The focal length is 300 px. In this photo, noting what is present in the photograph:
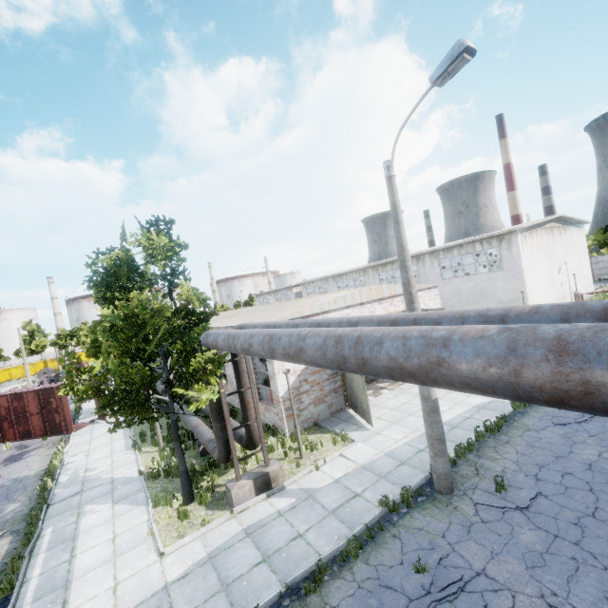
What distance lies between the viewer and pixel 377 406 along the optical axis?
14.7 m

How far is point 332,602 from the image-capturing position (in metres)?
5.85

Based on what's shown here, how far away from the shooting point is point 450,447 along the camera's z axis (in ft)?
33.4

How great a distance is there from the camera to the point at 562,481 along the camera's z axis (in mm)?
7828

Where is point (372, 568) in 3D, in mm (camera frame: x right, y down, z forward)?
(1450, 5569, 6398)

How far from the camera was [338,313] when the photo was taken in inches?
601

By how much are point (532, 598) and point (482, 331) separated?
625 centimetres

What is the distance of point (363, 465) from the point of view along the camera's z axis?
399 inches

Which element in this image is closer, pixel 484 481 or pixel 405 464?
pixel 484 481

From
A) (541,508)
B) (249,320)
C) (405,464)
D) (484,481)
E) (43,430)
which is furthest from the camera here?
(43,430)

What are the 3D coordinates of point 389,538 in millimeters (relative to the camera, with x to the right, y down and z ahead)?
(2000, 5446, 7070)

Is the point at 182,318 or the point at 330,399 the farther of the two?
the point at 330,399

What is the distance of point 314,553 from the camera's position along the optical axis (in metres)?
7.04

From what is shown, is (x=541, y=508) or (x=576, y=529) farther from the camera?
(x=541, y=508)

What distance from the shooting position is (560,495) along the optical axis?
291 inches

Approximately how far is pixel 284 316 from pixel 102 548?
30.3 ft

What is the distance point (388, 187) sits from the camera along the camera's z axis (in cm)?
805

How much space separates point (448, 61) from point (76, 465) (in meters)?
20.3

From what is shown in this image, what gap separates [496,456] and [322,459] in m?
5.54

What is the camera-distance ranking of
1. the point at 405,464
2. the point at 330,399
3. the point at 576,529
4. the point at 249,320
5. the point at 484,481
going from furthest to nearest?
the point at 249,320, the point at 330,399, the point at 405,464, the point at 484,481, the point at 576,529

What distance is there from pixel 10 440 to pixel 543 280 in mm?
41649

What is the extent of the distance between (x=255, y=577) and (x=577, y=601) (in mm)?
5985

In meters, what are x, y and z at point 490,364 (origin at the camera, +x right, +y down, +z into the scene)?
(1.37, 0.44, 2.23)
